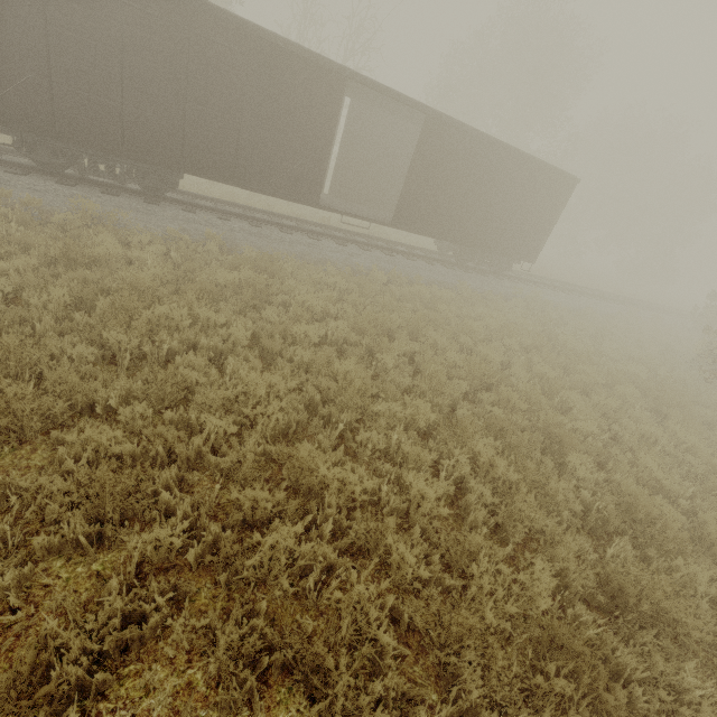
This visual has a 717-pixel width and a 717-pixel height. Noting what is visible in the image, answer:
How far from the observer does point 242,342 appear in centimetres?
602

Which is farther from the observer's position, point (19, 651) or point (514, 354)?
point (514, 354)

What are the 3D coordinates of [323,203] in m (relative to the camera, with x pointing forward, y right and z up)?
(11.98, -1.18, 5.18)

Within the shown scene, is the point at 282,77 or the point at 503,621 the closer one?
the point at 503,621

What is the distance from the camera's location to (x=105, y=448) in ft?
12.2

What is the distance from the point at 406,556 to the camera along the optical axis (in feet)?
11.2

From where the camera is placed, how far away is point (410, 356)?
8.30 metres

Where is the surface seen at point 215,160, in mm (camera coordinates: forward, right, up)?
(9852, -3925, 5434)

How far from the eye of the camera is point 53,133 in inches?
331

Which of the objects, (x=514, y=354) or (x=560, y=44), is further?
(x=560, y=44)

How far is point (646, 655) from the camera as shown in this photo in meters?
3.73

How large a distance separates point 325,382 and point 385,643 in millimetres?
3420

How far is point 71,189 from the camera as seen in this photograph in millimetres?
9352

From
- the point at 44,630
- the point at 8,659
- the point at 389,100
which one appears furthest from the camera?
the point at 389,100

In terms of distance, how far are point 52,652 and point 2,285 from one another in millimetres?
5553

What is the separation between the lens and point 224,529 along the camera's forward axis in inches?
139

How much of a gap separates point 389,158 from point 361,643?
52.3ft

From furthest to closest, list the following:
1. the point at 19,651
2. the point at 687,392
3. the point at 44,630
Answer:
the point at 687,392 > the point at 44,630 > the point at 19,651

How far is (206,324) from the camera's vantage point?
632 cm

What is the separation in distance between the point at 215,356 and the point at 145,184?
7234 millimetres

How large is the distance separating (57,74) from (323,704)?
12.0 meters

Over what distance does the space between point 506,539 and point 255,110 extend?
1121cm

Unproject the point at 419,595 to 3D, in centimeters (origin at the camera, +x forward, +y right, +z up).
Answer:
(363, 62, -240)
